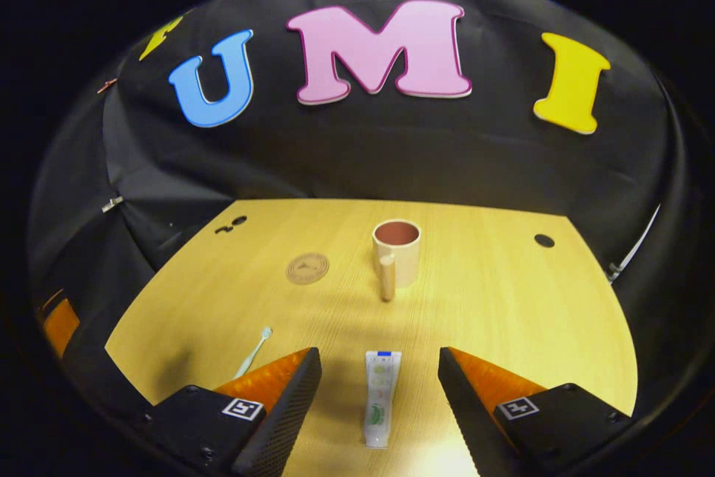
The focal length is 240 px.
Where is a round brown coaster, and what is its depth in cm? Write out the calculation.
Position in the image: (307, 269)
Edges: (286, 275), (328, 261)
Size in the image = sqrt((328 - 286)^2 + (275 - 261)^2) = 44 px
True size: about 9.0 cm
Distance = focal length * true size / size in the image = 240 * 9.0 / 44 = 49.1 cm
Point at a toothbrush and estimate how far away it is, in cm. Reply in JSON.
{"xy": [251, 358], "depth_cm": 28.1}
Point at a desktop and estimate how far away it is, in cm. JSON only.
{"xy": [496, 300], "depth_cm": 35.6}
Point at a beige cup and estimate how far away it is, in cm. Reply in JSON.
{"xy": [396, 254], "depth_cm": 35.4}
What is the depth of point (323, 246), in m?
0.520
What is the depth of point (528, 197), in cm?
54.1
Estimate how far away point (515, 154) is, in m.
0.452
